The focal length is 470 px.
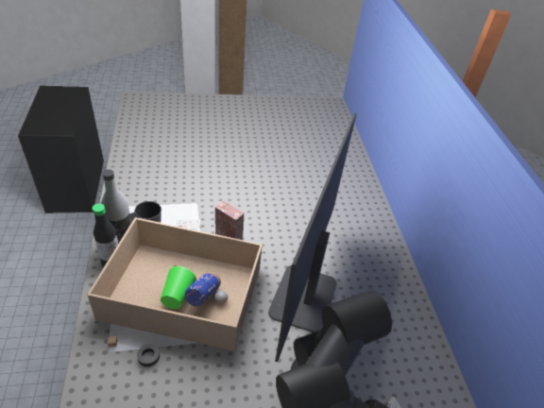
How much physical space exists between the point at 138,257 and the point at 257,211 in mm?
445

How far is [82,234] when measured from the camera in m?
2.43

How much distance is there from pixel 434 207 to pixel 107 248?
39.25 inches

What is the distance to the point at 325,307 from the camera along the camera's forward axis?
0.93 meters

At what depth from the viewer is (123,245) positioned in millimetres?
1400

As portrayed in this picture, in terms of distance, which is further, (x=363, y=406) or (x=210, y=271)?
(x=210, y=271)

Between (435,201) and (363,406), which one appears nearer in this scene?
(363,406)

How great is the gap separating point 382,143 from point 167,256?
0.94 m

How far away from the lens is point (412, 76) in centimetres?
158.1

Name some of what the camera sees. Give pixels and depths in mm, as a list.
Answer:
- cup (177, 286): 1333 mm
- monitor (327, 282): 1474 mm
- bottle (115, 205): 1376 mm

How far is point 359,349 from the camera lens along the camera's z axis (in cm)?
89.2

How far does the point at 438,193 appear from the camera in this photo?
4.616 ft

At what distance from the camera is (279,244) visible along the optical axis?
1594 mm

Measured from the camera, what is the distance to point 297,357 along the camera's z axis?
1.16 metres

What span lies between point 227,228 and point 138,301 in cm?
33.4

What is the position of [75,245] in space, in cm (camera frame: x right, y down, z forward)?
(-97.2, 20.5, 237.2)

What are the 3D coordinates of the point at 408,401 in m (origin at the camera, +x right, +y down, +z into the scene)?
(0.364, 0.528, 1.212)

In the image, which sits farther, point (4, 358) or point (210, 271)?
point (4, 358)
